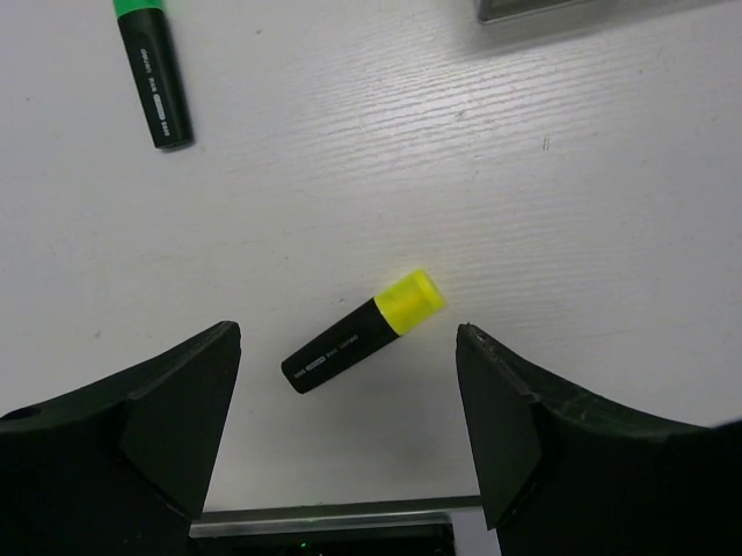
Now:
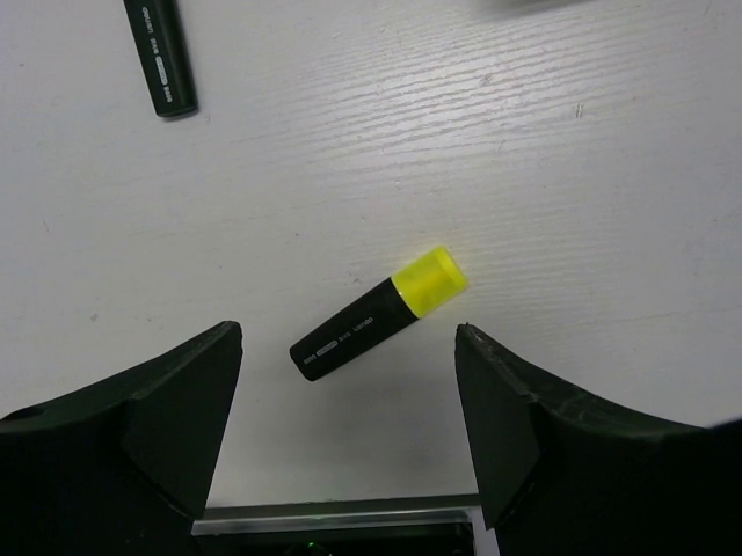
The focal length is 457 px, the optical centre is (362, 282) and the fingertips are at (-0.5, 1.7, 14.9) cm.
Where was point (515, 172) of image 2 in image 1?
[487, 200]
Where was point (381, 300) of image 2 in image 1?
[365, 319]
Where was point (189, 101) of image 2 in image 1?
[185, 134]
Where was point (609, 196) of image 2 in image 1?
[574, 222]
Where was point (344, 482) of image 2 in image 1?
[334, 486]
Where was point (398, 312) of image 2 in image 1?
[380, 330]
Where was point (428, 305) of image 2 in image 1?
[408, 323]
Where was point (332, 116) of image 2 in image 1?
[318, 148]
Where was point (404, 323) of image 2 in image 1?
[386, 340]
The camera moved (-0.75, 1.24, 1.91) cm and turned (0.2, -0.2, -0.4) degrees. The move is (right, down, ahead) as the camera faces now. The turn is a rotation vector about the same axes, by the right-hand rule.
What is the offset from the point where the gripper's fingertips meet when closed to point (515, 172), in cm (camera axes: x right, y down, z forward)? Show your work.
In image 1: (487, 200)
Lens distortion: small
Without the rotation = (487, 200) rotated by (-0.2, 0.2, 0.4) degrees = (489, 202)
Disparity in y = 202 - 172 = 30 px
Pixels from centre = 202 - 282 = -80 px
Depth = (focal length × move down - pixels from centre × move ahead) / disparity = (457 × 1.24 - (-80) × 1.91) / 30 = (566.68 - (-152.8)) / 30 = 719.48 / 30 = 24.0 cm
Right of the camera = (x - centre x) × depth / focal length = (515 - 362) × 24.0 / 457 = 8.0 cm
Down from the camera = (y - centre y) × depth / focal length = (172 - 282) × 24.0 / 457 = -5.8 cm
Offset = (right, down, depth) - fingertips = (8.0, -5.8, 24.0) - (-0.5, 1.7, 14.9) = (8.5, -7.5, 9.1) cm
Between the fingers? no
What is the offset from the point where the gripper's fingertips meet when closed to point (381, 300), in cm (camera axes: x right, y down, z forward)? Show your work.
In image 1: (365, 319)
Lens distortion: small
Without the rotation = (365, 319) rotated by (-0.2, 0.2, 0.4) degrees = (366, 321)
Disparity in y = 321 - 300 = 21 px
Pixels from centre = 321 - 282 = 39 px
Depth = (focal length × move down - pixels from centre × move ahead) / disparity = (457 × 1.24 - 39 × 1.91) / 21 = (566.68 - 74.49) / 21 = 492.19 / 21 = 23.4 cm
Right of the camera = (x - centre x) × depth / focal length = (381 - 362) × 23.4 / 457 = 1.0 cm
Down from the camera = (y - centre y) × depth / focal length = (300 - 282) × 23.4 / 457 = 0.9 cm
Offset = (right, down, depth) - fingertips = (1.0, 0.9, 23.4) - (-0.5, 1.7, 14.9) = (1.5, -0.8, 8.5) cm
Between the fingers? no
